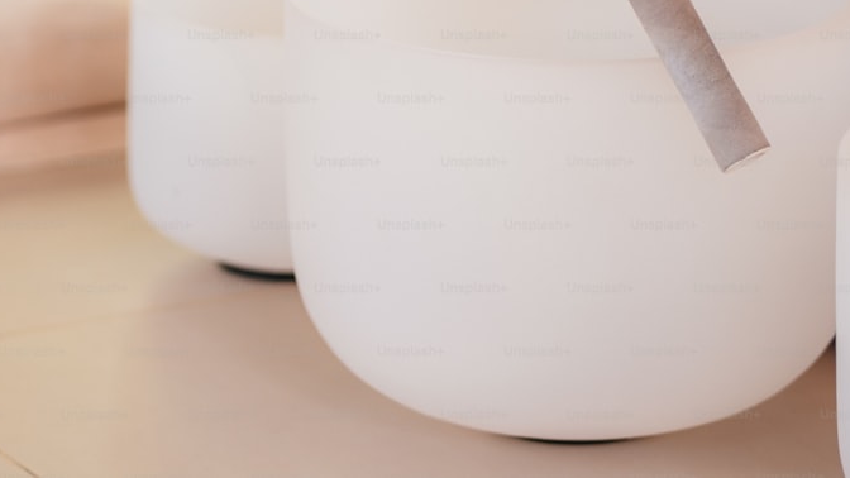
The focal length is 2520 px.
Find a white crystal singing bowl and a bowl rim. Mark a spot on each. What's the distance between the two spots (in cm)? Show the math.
White crystal singing bowl: at (566, 178), depth ≈ 140.6 cm
Bowl rim: at (653, 58), depth ≈ 140.7 cm
Difference in the image plane ≈ 8.3 cm
Depth difference = 140.7 − 140.6 = 0.1 cm
Total distance = √(difference in the image plane² + depth difference²) = √(8.3² + 0.1²) = 8.3 cm
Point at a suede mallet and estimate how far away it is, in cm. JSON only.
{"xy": [663, 9], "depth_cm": 141.2}
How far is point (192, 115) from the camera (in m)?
1.76
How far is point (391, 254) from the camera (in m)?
1.46
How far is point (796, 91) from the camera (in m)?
1.45
